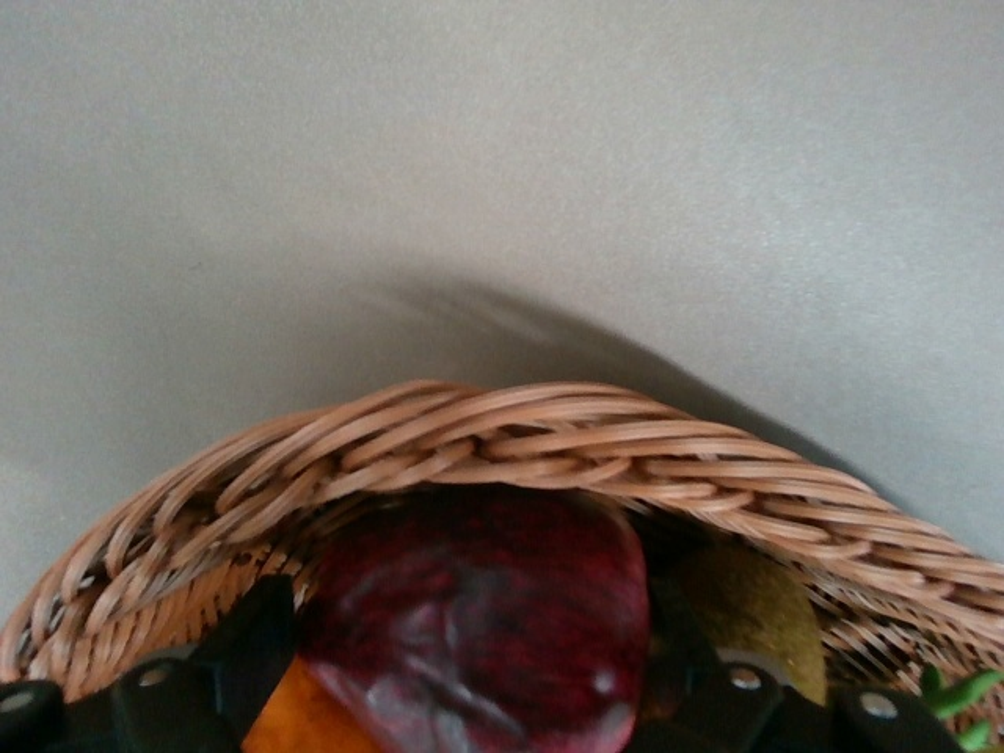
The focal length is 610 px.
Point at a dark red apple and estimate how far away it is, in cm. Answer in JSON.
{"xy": [476, 618], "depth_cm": 11.9}
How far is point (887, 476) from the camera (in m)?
0.191
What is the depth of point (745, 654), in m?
0.115
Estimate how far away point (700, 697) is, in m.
0.101
